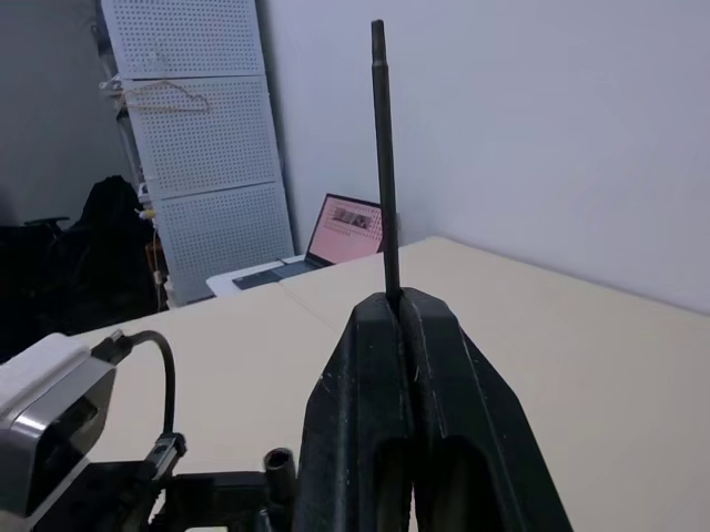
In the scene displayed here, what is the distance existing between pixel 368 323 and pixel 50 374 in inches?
5.07

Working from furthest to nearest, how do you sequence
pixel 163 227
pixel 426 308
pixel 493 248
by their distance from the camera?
pixel 163 227 > pixel 493 248 > pixel 426 308

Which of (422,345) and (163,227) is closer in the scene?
(422,345)

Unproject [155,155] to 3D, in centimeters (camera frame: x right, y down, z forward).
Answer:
(-57.6, -32.8, 129.7)

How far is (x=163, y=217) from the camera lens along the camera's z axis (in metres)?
1.349

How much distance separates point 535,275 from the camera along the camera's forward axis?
2.314 ft

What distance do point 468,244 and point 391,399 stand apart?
846 mm

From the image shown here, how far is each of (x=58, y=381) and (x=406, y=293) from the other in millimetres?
129

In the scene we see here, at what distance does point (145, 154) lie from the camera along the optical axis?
1283mm

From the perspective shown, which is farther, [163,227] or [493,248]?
[163,227]

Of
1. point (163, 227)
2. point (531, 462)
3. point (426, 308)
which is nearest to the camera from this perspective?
point (531, 462)

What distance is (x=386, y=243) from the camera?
95 mm

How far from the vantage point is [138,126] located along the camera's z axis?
1.257m

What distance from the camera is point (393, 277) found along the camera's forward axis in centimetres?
9.6

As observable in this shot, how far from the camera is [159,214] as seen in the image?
134.1 centimetres

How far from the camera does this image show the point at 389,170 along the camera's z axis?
0.293ft

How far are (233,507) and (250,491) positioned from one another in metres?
0.011

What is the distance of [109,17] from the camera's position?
1160mm

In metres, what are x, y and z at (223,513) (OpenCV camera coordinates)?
(-0.057, 0.113, 0.197)

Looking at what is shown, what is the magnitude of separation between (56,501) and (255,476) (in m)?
0.078

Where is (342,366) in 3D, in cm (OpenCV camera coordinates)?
(-0.1, 1.6, 7.0)
